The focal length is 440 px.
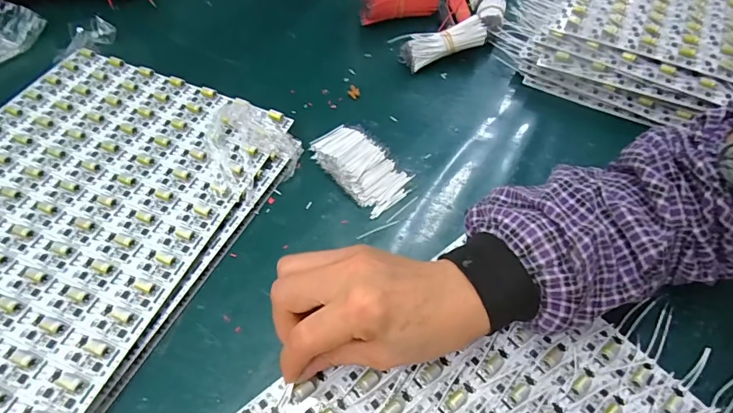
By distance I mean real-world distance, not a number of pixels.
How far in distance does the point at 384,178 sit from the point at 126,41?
0.334 meters

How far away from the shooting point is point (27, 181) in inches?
13.38

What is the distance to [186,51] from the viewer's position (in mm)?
473

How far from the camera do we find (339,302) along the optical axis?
0.759ft

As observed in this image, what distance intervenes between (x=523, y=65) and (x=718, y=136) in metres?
0.212

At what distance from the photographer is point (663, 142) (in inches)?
12.10

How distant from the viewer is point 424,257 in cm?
34.3

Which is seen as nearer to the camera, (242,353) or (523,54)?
(242,353)

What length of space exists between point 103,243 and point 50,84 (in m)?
0.200

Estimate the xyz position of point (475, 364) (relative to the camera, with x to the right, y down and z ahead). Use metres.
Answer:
(0.074, 0.106, 0.293)

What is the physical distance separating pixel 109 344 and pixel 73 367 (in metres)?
0.022

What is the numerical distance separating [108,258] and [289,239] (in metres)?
0.127

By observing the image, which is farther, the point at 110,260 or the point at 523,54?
the point at 523,54

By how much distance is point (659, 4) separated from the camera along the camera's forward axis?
0.450 metres

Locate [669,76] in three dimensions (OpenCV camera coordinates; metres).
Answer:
(0.284, -0.122, 0.408)

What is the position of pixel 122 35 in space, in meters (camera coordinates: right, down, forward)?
(-0.269, -0.188, 0.479)

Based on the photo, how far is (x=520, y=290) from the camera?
0.858 feet

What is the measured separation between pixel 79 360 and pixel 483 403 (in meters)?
0.252

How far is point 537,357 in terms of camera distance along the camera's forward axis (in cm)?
29.5

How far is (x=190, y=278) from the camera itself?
0.311 m

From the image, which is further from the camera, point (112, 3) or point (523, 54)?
point (112, 3)

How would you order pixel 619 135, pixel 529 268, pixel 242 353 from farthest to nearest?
pixel 619 135
pixel 242 353
pixel 529 268

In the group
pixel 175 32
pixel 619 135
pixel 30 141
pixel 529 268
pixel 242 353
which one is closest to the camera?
pixel 529 268
